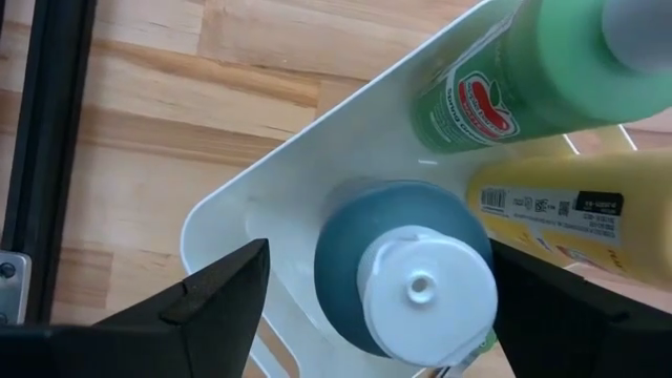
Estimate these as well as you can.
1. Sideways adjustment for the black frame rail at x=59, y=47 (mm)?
Left by 177 mm
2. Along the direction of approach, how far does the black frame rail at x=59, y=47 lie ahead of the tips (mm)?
120 mm
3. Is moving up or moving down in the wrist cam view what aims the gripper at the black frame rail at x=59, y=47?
Up
